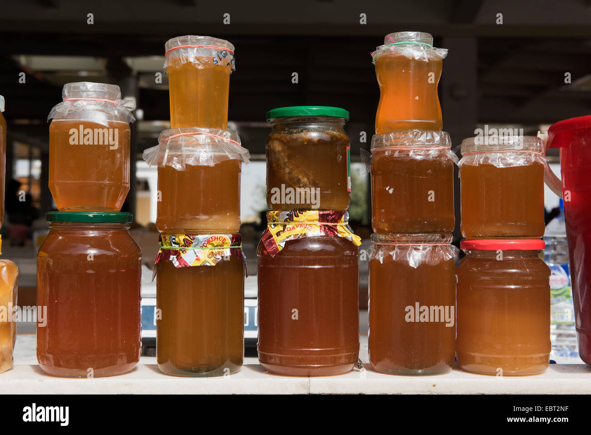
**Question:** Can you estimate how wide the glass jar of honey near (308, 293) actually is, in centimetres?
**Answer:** Approximately 10.6 centimetres.

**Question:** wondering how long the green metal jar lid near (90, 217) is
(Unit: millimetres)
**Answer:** Approximately 89 millimetres.

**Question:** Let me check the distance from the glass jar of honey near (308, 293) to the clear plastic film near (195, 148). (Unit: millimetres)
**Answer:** Approximately 197 millimetres.

